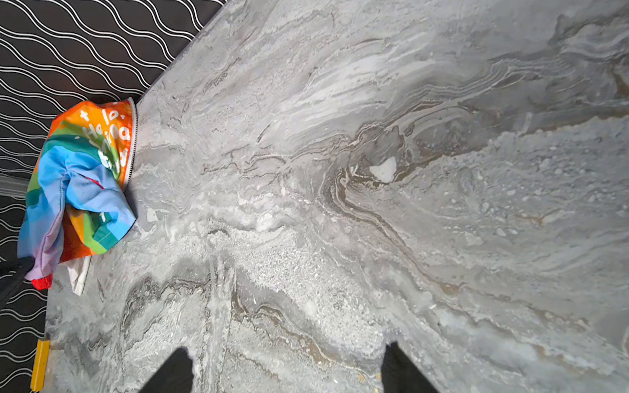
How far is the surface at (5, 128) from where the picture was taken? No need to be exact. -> ~0.54 m
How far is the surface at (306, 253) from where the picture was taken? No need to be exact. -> ~0.26 m
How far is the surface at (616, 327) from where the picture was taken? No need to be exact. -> ~0.16 m
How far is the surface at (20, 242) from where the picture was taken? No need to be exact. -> ~0.44 m
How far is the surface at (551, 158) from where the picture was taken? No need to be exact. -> ~0.19 m
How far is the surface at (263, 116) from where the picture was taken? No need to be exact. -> ~0.32 m
